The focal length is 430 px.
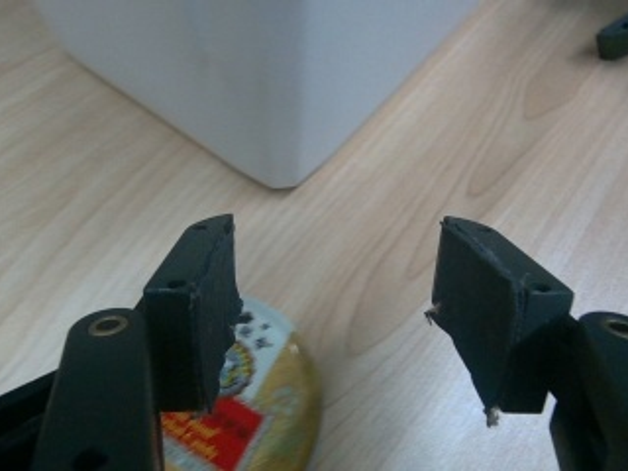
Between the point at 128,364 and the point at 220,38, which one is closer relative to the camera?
the point at 128,364

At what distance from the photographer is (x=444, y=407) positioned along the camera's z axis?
14.8 centimetres

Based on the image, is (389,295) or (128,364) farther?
(389,295)

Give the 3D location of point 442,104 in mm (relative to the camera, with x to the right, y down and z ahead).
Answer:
(63, -65, 213)

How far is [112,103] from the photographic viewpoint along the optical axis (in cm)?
20.5

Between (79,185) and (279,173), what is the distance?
0.295ft

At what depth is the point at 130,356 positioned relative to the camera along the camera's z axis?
0.061m

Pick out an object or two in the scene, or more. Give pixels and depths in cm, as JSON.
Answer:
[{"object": "bin", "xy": [275, 89], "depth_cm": 12.7}]

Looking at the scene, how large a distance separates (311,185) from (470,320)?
111mm

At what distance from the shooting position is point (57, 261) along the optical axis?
0.165 meters

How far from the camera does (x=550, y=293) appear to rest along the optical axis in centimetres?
7.2

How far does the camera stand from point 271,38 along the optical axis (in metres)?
0.111

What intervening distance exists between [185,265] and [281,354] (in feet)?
0.203

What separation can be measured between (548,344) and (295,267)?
0.105m

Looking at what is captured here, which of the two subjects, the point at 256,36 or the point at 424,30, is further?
the point at 424,30

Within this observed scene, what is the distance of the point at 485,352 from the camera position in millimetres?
84

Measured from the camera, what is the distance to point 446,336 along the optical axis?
0.522 feet

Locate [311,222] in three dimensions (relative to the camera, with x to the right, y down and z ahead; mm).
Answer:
(-1, -5, 178)
